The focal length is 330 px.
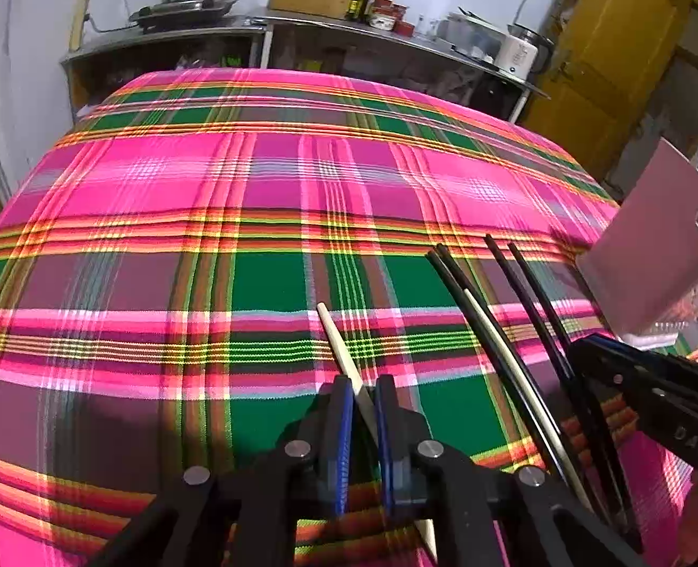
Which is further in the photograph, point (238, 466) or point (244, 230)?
point (244, 230)

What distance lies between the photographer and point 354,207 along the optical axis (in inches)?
7.94

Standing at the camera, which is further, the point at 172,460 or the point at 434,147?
the point at 434,147

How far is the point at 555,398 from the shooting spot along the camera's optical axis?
0.471 feet

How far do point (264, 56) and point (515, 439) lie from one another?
3.799 ft

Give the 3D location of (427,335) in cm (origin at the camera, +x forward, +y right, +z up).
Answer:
(15.3, 3.8, -2.5)

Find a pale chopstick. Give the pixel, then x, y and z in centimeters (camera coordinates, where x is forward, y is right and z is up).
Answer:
(340, 348), at (13.7, -0.4, -2.8)

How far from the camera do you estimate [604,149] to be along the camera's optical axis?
1.384 m

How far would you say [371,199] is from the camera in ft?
0.692

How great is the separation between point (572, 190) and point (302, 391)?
0.424 metres

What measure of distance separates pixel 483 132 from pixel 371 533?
1.536 feet

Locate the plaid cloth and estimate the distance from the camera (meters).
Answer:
(155, 225), 0.158 meters

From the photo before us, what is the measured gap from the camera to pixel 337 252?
0.175 meters

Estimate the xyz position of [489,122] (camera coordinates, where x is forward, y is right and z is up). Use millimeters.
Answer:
(453, 224, 266)

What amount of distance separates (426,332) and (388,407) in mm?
65

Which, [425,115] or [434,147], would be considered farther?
[425,115]

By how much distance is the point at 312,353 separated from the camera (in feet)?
0.442

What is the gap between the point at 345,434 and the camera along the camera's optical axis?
0.086m

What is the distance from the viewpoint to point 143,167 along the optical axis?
0.189m
